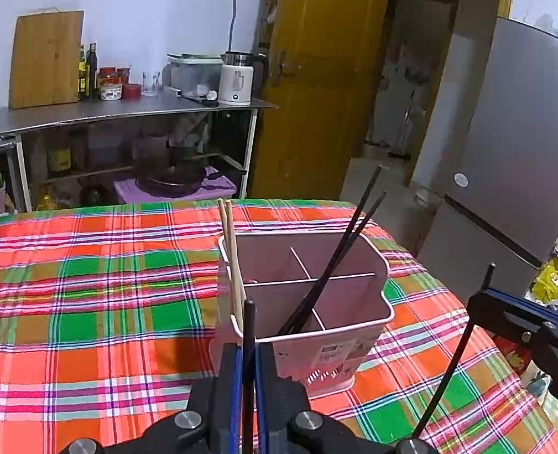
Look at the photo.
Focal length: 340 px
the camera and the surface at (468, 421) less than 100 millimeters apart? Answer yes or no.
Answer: no
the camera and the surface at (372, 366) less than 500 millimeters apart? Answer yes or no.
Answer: yes
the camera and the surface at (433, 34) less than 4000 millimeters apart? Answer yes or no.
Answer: yes
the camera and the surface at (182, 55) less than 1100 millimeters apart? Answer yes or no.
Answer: no
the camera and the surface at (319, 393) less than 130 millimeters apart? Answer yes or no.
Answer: no
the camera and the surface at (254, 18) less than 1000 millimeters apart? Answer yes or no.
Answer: no
